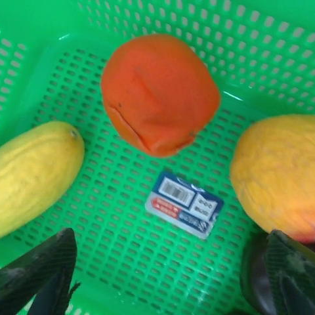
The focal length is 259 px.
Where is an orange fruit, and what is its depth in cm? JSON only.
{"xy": [159, 92], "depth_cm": 13.9}
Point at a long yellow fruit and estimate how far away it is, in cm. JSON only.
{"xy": [14, 184], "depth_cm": 16.2}
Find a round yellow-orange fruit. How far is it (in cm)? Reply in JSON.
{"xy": [296, 174], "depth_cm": 12.9}
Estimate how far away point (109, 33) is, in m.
0.195
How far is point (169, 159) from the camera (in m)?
0.203
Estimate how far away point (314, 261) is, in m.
0.070
